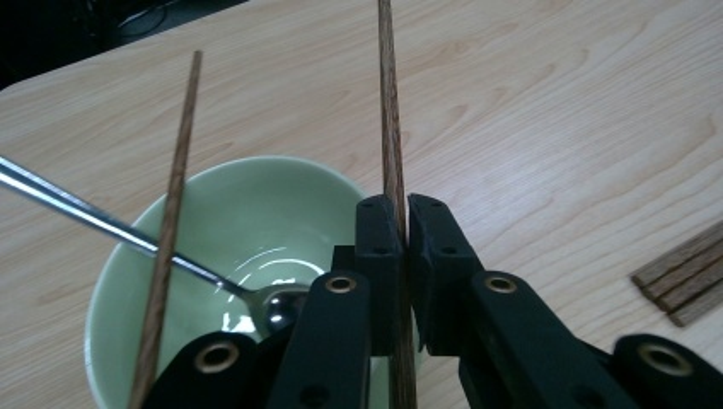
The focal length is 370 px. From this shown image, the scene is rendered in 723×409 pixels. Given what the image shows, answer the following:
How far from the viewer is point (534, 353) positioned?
0.057 m

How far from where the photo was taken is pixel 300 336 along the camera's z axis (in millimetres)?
61

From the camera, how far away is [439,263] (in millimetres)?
82

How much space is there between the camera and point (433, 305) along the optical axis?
83 mm

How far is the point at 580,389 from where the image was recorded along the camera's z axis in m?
0.051
